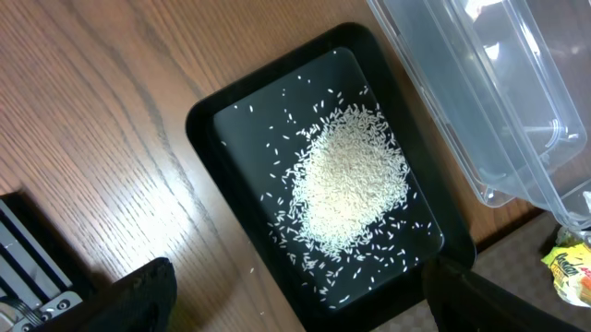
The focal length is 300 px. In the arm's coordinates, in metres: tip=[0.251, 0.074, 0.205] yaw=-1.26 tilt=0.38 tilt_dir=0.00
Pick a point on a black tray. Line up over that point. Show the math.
Black tray: at (207, 124)
Going straight down, the gripper lands at: (271, 178)
Offset right in the picture ≈ -0.063 m
Offset up in the picture ≈ 0.053 m
Picture right, in the arm's axes = (cos(yaw), sin(yaw)) = (cos(-1.26), sin(-1.26)) = (0.306, -0.952)
Picture up, in the arm's axes = (-sin(yaw), cos(yaw)) = (0.952, 0.306)
Move = offset right × picture right + offset up × picture up = -0.063 × (0.306, -0.952) + 0.053 × (0.952, 0.306) = (0.031, 0.076) m
Target = tip + move = (0.251, 0.074) + (0.031, 0.076) = (0.282, 0.150) m
Length of the move = √(0.031² + 0.076²) = 0.082 m
Already lined up (within 0.02 m)? 0.082 ≥ 0.02, so no
